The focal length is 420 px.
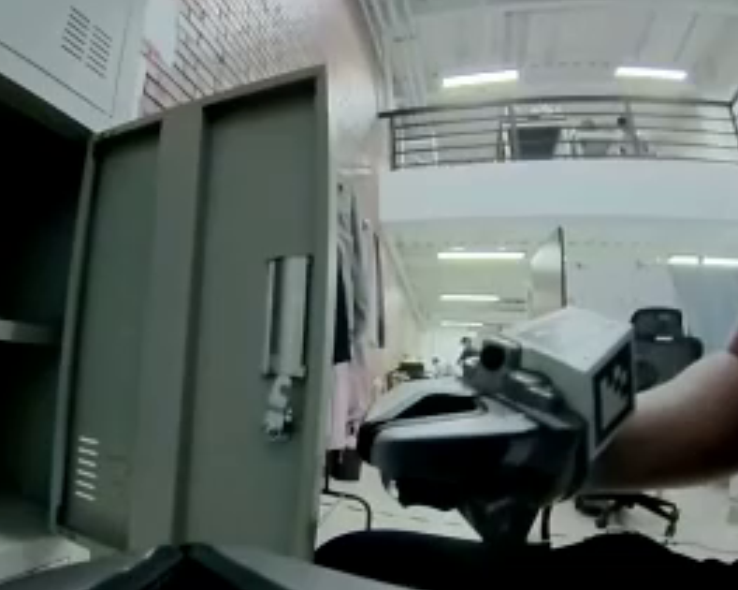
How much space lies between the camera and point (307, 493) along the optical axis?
0.282 meters

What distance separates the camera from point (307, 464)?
0.944 feet

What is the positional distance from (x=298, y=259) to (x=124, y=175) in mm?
220

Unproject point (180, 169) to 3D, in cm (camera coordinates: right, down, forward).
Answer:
(-16.1, -11.8, 35.3)

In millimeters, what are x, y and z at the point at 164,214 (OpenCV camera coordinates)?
(-177, -77, 348)

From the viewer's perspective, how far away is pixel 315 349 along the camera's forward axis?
0.983 feet

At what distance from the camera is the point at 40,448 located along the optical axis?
0.360 metres

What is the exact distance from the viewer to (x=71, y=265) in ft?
1.181

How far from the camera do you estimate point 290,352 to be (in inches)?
11.90

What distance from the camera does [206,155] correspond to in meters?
0.359

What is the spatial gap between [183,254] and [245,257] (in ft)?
0.185

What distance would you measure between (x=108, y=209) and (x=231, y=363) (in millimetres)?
222

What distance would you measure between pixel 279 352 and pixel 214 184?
0.547 ft

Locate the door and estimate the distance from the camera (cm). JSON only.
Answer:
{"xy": [245, 349], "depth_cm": 31.8}

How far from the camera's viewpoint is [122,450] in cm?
31.6
